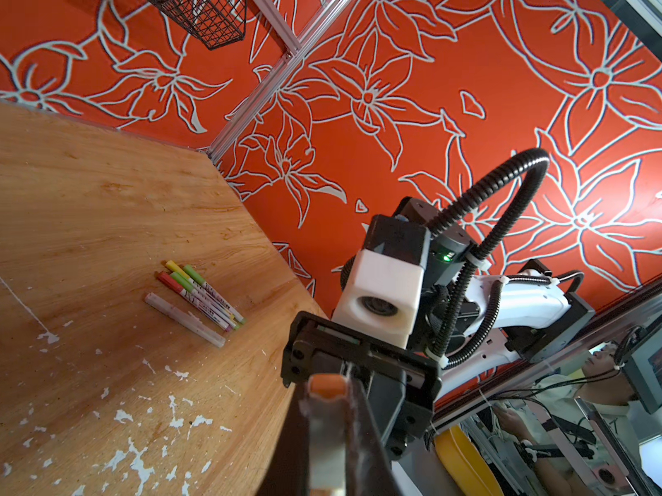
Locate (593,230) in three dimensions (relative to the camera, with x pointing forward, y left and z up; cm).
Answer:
(67.7, -62.0, 4.0)

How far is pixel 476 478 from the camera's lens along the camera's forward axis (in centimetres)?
76.3

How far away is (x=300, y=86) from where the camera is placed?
807 millimetres

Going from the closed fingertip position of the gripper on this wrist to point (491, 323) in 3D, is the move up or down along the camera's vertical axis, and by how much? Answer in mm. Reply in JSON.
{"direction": "down", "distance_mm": 25}

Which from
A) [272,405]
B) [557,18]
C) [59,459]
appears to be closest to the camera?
[59,459]

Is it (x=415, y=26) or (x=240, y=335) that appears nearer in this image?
(x=240, y=335)

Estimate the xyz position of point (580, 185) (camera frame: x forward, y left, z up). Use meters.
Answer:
(0.670, -0.586, 0.138)

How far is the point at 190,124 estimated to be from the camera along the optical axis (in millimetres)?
739

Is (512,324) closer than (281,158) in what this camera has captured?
Yes

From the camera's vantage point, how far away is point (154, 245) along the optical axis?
0.463 meters

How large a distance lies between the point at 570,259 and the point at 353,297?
80.8cm

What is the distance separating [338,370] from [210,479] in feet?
0.926

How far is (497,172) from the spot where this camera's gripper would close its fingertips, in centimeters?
14.8

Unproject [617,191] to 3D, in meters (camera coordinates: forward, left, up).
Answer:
(0.653, -0.654, 0.123)

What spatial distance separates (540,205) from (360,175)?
17.70 inches

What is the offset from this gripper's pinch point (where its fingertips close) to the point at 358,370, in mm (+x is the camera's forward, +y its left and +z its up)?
(74, -20, -20)

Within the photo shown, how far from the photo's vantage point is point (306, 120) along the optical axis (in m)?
0.816

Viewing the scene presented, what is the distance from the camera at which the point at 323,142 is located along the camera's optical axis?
31.99 inches

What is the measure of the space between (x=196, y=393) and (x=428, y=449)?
0.687 m

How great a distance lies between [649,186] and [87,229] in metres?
1.090

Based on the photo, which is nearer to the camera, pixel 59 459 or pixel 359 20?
pixel 59 459

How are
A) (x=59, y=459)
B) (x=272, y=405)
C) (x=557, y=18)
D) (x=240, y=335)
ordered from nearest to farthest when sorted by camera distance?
(x=59, y=459), (x=272, y=405), (x=240, y=335), (x=557, y=18)

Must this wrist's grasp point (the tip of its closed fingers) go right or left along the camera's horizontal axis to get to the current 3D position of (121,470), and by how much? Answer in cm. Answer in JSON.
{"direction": "left", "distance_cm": 19.9}

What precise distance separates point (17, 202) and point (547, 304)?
0.680 metres

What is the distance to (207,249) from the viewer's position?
1.863 ft

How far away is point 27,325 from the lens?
0.275 meters

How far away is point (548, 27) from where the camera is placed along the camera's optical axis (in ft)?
2.101
